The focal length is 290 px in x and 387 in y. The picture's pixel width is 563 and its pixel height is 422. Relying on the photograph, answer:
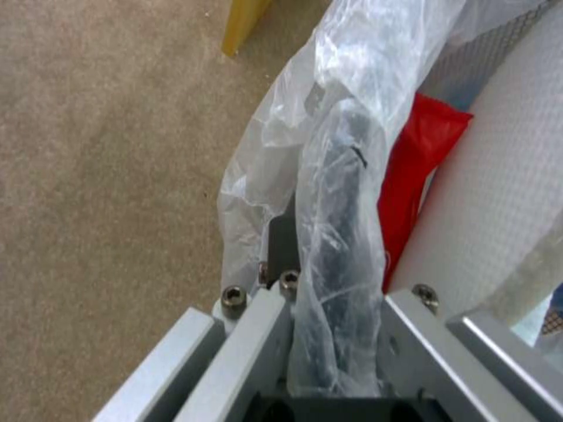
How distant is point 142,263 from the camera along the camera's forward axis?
1.240ft

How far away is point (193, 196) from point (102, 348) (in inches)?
7.43

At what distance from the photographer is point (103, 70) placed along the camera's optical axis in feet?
1.478

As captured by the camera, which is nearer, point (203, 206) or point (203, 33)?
point (203, 206)

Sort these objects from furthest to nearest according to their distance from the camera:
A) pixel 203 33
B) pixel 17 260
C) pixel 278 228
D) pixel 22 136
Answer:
pixel 203 33 → pixel 22 136 → pixel 17 260 → pixel 278 228

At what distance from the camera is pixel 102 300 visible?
34.6 cm

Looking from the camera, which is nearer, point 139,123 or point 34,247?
point 34,247

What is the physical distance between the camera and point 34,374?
30.1cm

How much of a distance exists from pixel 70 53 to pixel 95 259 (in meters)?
0.259

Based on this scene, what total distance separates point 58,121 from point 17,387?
255 millimetres

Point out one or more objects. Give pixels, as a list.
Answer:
- red wrapper (410,181)

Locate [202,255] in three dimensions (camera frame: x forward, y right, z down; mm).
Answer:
(412, -114, 46)

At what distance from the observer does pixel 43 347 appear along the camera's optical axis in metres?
0.310

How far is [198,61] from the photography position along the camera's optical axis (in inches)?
20.99

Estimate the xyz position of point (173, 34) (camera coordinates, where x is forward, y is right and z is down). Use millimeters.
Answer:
(531, -202, -249)

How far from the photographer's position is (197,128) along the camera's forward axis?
1.586ft

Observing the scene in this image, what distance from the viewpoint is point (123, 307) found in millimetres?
352

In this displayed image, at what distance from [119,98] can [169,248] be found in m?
0.202
